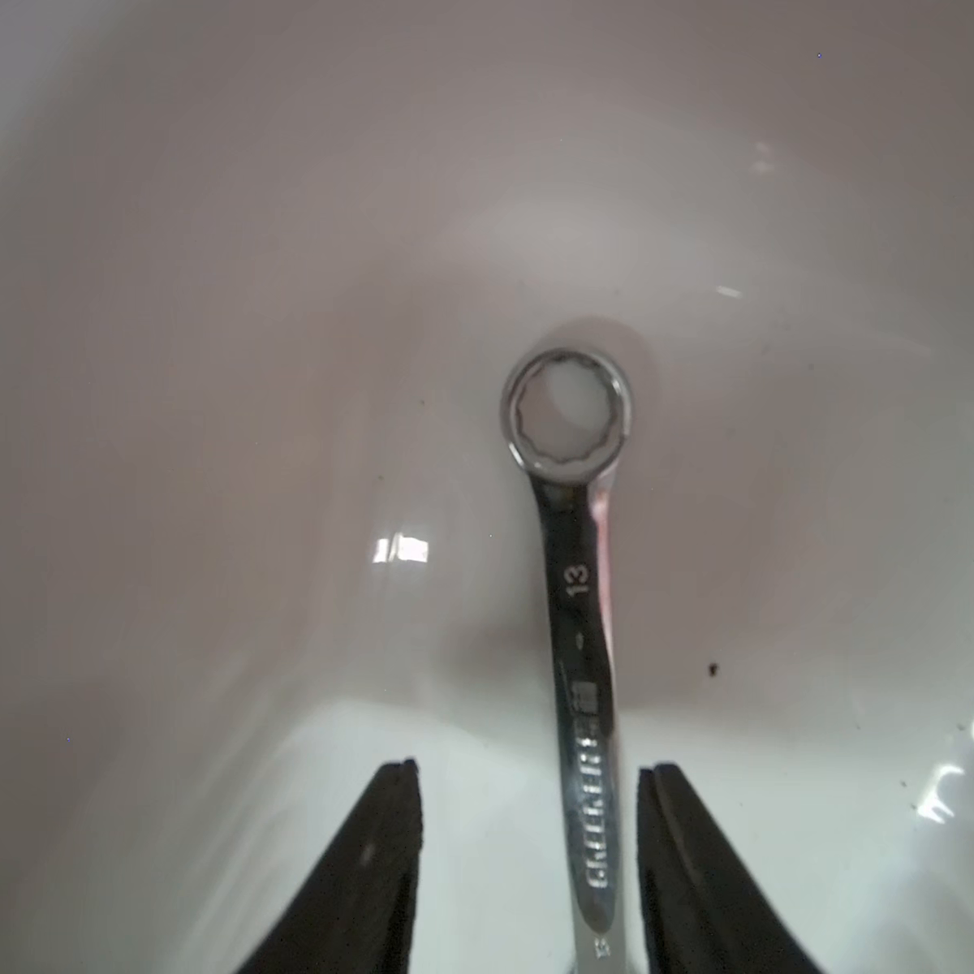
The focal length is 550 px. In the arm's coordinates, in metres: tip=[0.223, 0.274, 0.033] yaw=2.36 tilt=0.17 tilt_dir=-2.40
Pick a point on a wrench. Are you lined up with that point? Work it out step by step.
Wrench: pixel (579, 589)
Where the gripper would land: (548, 698)
Gap right in the image ≈ 0.006 m
Gap up in the image ≈ 0.026 m
Image right, in the arm's axes = (cos(yaw), sin(yaw)) = (cos(2.36), sin(2.36)) = (-0.710, 0.704)
Image up, in the arm's axes = (-sin(yaw), cos(yaw)) = (-0.704, -0.710)
Move = gap right · image right + gap up · image up = 0.006 · (-0.710, 0.704) + 0.026 · (-0.704, -0.710) = (-0.023, -0.014) m
New position = tip + move = (0.223, 0.274) + (-0.023, -0.014) = (0.200, 0.260) m
Distance to move = √((-0.023)² + (-0.014)²) = 0.027 m
Lined up (within 0.02 m)? 0.027 ≥ 0.02, so no
